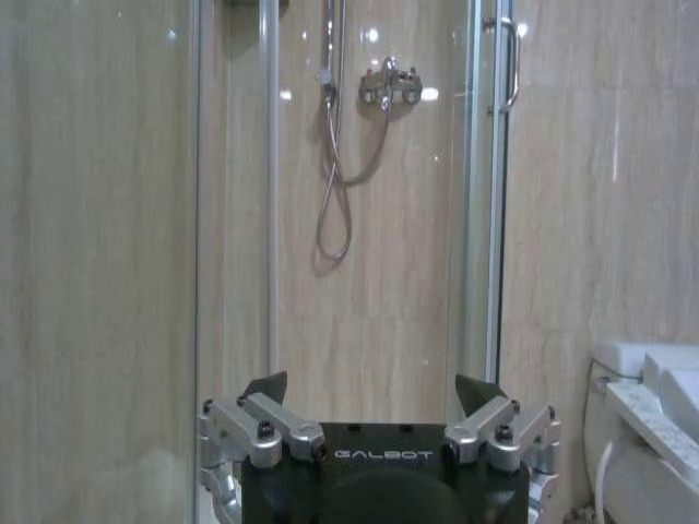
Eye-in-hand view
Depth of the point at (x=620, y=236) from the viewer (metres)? It's roughly 0.964 metres from the lens.
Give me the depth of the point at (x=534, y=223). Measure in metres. 0.996 metres.
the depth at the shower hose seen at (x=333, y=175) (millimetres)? Close to 1040 millimetres.
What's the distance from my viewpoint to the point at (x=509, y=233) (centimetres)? 99.9 centimetres from the camera.
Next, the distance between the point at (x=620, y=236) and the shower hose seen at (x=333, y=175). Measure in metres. About 0.801 metres apart.
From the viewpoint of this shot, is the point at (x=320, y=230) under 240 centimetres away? Yes.
